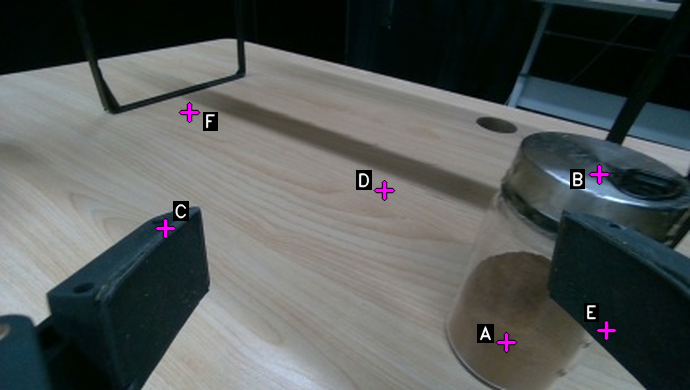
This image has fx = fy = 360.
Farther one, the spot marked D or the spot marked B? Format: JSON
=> {"estimate": "spot marked D"}
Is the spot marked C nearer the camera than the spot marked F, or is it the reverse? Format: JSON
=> {"estimate": "spot marked C"}
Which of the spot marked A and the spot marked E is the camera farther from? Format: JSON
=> {"estimate": "spot marked A"}
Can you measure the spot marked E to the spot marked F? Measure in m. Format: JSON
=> {"estimate_m": 0.410}
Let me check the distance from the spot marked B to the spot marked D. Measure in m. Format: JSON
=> {"estimate_m": 0.186}
